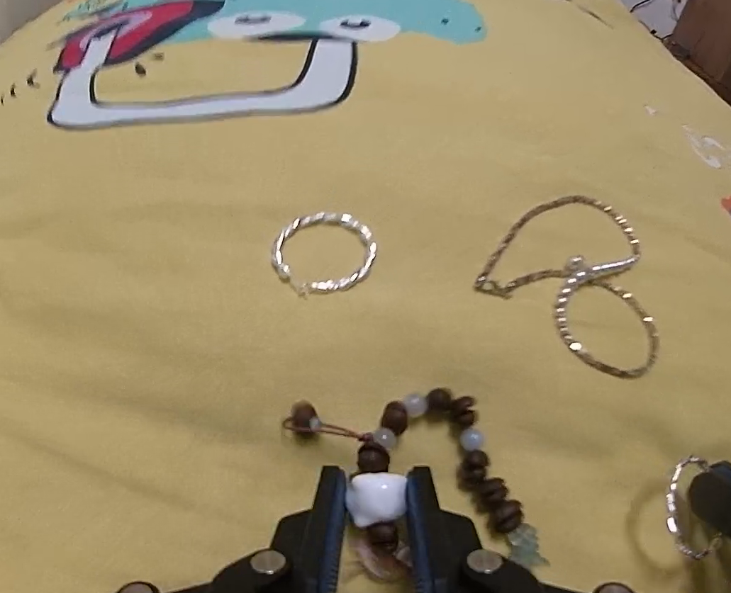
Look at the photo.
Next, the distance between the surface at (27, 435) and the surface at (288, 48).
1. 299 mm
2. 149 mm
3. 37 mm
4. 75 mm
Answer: 1
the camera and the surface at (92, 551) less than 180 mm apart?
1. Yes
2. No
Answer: 1
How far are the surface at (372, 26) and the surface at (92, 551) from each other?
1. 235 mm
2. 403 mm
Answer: 2
